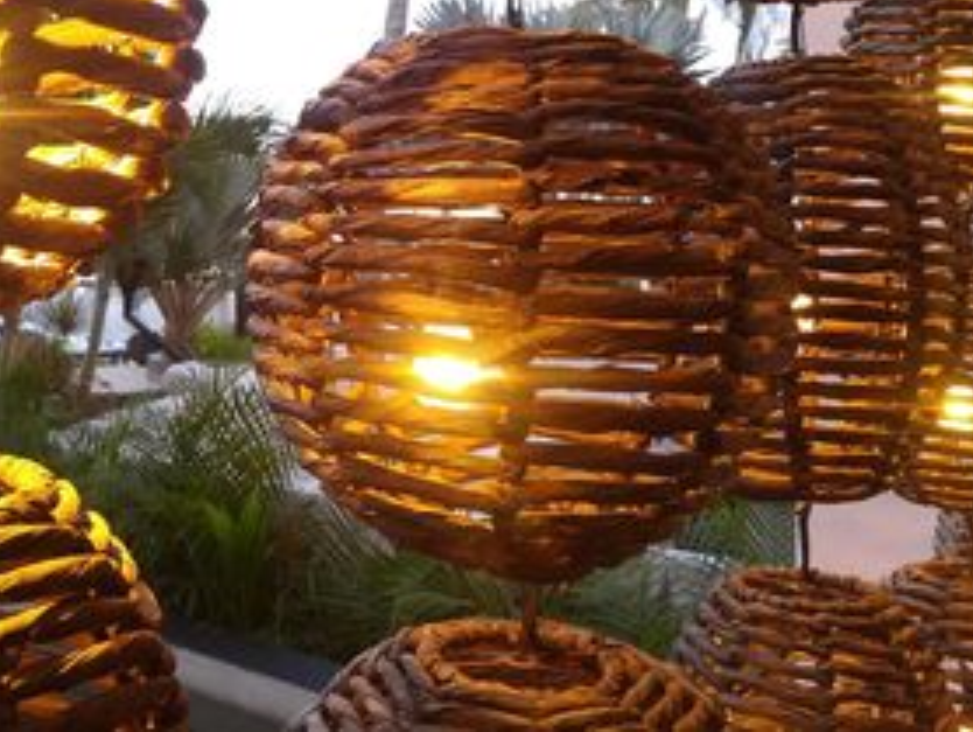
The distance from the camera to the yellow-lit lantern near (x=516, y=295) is 1028 mm.
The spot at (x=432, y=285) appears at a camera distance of 1035 mm.
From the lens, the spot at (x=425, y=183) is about 1047 mm away.
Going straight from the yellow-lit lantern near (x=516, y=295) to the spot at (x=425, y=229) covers 59 mm.
